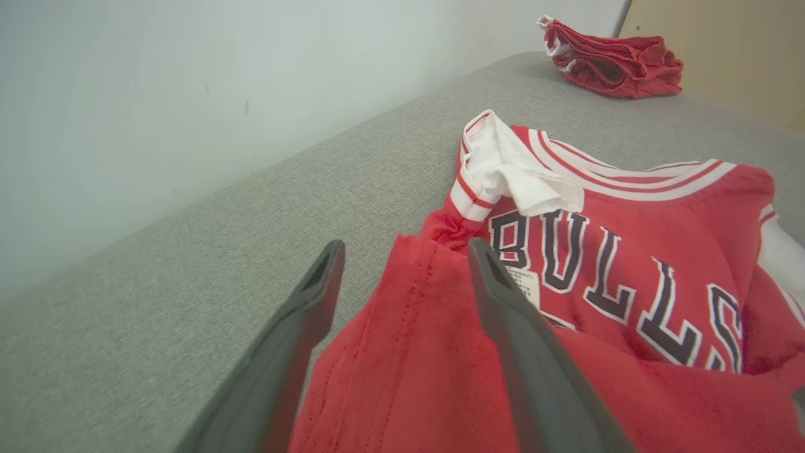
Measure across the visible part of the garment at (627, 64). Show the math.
Physical size ~ 16.8 cm
Edges: (545, 50), (680, 74)
Size in the image = sqrt((680 - 545)**2 + (74 - 50)**2) = 137 px
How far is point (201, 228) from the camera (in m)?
0.23
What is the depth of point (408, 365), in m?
0.11
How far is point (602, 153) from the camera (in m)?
0.28
